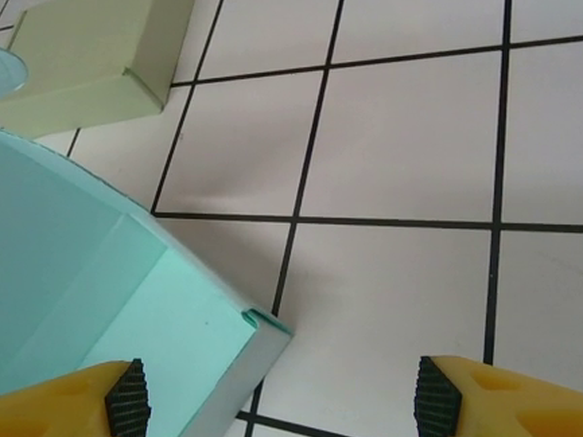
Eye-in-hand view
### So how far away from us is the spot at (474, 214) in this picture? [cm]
24.6 cm

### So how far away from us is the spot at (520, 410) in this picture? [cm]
7.2 cm

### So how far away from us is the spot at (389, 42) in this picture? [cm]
30.7 cm

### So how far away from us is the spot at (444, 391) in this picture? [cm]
8.2 cm

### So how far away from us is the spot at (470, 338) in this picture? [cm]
22.6 cm

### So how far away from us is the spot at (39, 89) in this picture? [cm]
36.9 cm

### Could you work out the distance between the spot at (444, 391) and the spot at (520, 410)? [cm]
1.2 cm

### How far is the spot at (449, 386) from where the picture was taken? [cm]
8.0 cm

